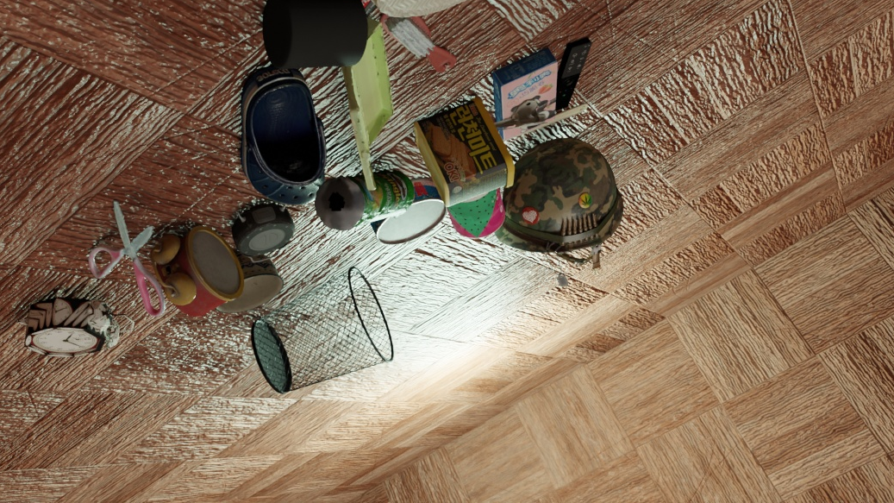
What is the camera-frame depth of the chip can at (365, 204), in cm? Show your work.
Edge pixels: (314, 207), (415, 191)
True size parallel to the image plane ≈ 14.3 cm
Apparent size = sqrt((415 - 314)^2 + (207 - 191)^2) = 102 px
Focal length ≈ 790 px
Depth = focal length * true size / apparent size = 790 * 14.3 / 102 = 110.8 cm
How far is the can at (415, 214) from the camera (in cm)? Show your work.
Edge pixels: (434, 184), (381, 242)
True size parallel to the image plane ≈ 13.0 cm
Apparent size = sqrt((434 - 381)^2 + (242 - 184)^2) = 79 px
Depth = focal length * true size / apparent size = 790 * 13.0 / 79 = 130.0 cm
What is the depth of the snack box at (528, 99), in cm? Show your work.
Edge pixels: (548, 48), (504, 139)
True size parallel to the image plane ≈ 14.7 cm
Apparent size = sqrt((548 - 504)^2 + (139 - 48)^2) = 101 px
Depth = focal length * true size / apparent size = 790 * 14.7 / 101 = 115.0 cm
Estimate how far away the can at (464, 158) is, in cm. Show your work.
Edge pixels: (446, 109), (484, 196)
True size parallel to the image plane ≈ 13.5 cm
Apparent size = sqrt((484 - 446)^2 + (196 - 109)^2) = 95 px
Depth = focal length * true size / apparent size = 790 * 13.5 / 95 = 112.3 cm
